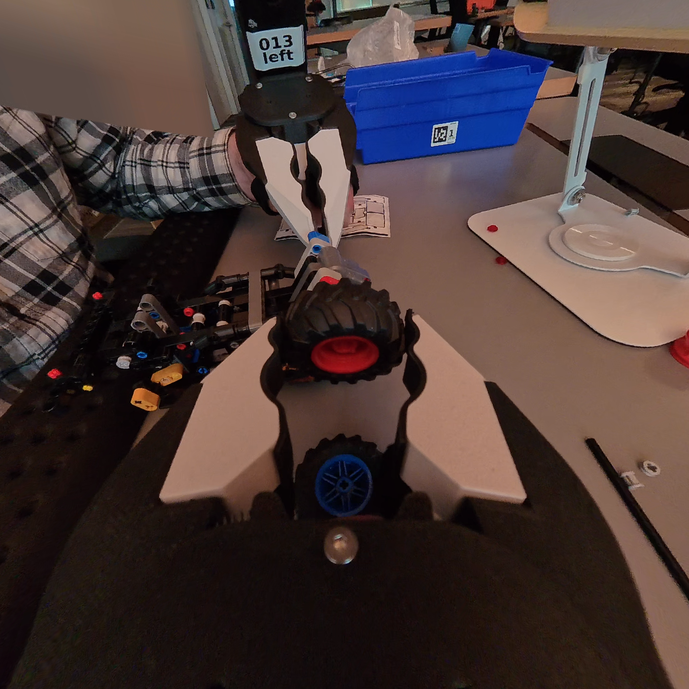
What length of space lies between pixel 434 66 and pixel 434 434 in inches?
29.59

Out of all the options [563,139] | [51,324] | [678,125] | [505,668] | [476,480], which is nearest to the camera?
[505,668]

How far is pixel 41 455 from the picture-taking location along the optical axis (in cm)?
18.0

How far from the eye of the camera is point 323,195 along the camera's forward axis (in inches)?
7.83

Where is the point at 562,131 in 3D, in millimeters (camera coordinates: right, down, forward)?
(390, -380, 516)

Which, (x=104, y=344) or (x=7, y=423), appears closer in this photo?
(x=104, y=344)

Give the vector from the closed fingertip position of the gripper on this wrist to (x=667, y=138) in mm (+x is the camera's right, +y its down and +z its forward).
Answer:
(504, -307, 299)

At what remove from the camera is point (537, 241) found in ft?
1.000

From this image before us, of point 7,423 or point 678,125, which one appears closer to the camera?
point 7,423

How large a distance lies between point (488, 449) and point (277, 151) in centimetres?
23.4

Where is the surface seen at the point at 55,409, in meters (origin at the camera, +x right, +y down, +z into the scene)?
(-0.203, 0.045, 0.203)

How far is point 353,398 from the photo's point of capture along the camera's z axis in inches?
8.23

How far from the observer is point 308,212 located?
19.5 cm

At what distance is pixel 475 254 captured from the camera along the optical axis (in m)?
0.307

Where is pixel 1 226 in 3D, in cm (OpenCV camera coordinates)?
(-27.1, -9.3, 22.8)

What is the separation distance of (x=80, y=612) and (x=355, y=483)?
0.123 meters

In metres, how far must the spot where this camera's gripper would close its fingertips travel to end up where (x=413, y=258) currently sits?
0.193

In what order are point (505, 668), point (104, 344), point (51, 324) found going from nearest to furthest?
point (505, 668) → point (104, 344) → point (51, 324)

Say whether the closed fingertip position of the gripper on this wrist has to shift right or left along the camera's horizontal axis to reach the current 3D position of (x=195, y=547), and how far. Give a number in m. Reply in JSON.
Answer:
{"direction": "left", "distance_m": 0.026}

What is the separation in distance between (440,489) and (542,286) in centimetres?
26.5

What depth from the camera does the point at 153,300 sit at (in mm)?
171

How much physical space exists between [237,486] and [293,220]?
0.180 metres

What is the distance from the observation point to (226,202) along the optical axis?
364 millimetres

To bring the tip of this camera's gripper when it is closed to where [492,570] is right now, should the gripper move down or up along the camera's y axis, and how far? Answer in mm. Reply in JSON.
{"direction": "down", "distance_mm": 51}

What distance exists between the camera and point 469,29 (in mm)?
1069

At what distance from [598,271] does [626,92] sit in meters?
3.222
